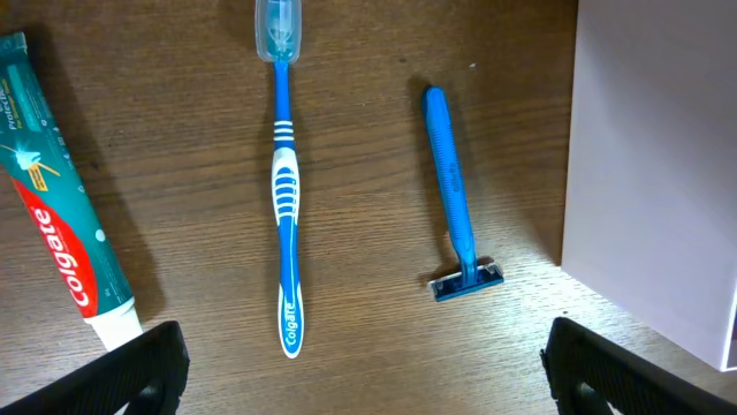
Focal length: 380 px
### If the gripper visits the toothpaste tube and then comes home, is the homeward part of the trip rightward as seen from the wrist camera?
yes

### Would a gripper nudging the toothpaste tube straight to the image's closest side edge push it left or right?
left

